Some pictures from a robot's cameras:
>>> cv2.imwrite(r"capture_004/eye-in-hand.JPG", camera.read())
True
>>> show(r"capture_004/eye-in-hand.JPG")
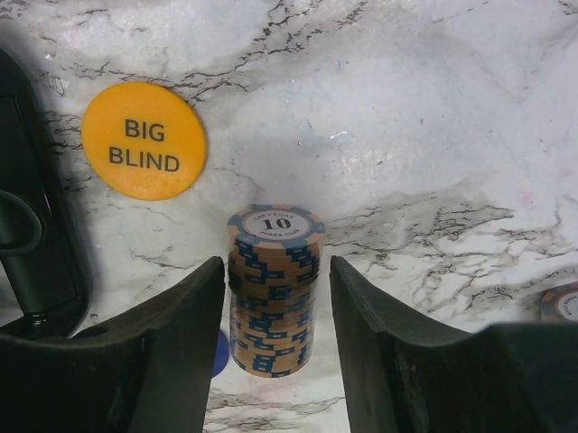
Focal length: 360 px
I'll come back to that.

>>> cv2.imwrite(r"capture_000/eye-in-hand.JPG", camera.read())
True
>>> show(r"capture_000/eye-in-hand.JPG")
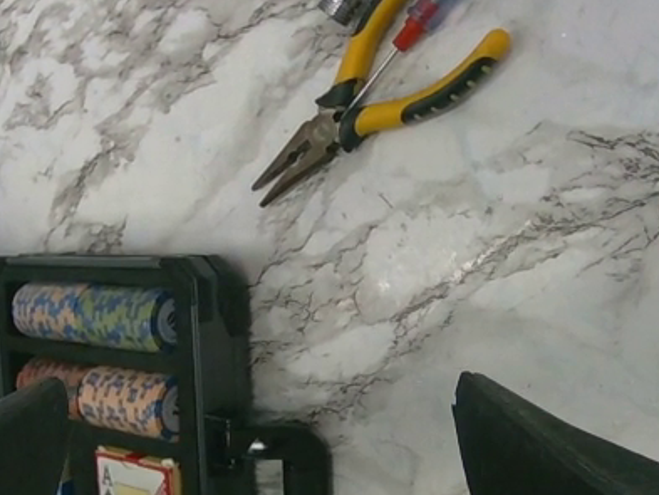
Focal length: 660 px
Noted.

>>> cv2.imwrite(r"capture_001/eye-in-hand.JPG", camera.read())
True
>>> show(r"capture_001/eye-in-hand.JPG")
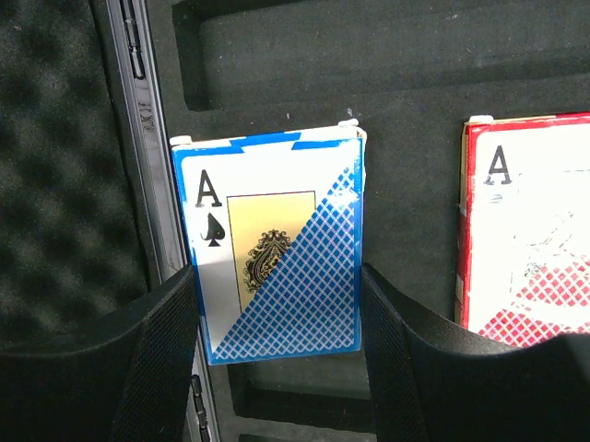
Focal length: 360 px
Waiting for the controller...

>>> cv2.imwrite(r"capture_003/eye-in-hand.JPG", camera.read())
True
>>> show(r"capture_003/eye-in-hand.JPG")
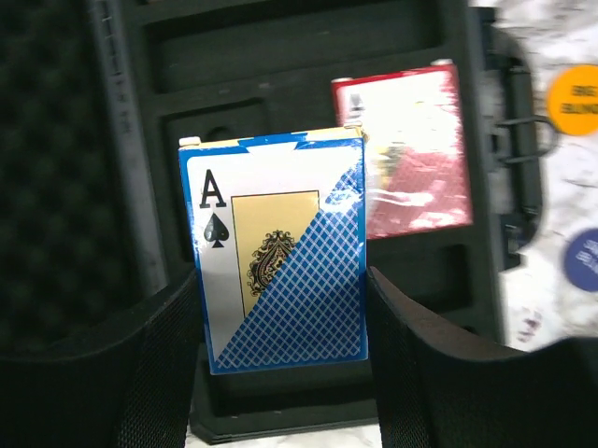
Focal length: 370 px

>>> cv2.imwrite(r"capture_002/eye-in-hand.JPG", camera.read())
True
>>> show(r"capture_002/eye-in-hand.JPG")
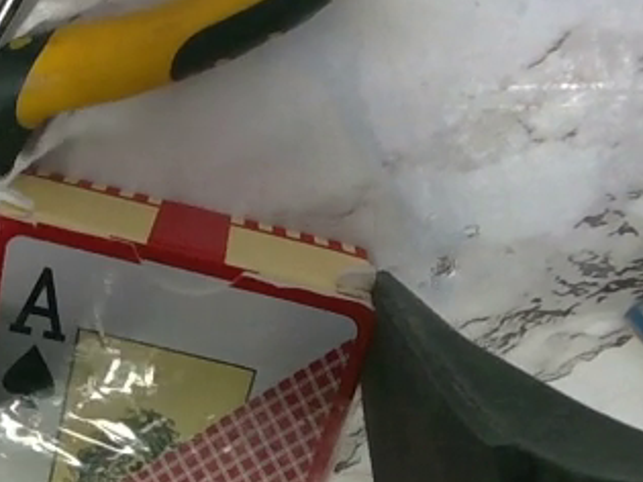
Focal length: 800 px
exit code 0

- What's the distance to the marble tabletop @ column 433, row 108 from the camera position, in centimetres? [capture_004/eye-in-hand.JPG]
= 14.8
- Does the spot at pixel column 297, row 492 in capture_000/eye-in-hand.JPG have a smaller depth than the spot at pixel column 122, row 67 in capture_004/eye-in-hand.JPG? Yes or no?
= no
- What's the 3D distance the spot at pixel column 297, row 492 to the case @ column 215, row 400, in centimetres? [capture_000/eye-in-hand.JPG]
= 7.1
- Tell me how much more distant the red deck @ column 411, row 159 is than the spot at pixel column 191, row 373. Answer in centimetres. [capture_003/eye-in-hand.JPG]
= 8.6
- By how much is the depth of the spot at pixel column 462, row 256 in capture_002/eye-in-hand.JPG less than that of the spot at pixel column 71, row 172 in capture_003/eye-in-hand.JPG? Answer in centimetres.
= 5.8
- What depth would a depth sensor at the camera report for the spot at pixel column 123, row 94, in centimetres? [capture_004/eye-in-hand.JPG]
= 13.5
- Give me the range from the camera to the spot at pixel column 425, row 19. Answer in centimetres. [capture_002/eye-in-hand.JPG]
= 13.4
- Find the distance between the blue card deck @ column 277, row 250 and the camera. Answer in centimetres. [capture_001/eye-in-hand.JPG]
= 12.9
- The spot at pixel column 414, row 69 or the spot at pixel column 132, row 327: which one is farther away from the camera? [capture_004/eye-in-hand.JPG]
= spot at pixel column 414, row 69
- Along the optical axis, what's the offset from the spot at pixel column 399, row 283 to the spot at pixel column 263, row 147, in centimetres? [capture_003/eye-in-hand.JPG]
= -11.4
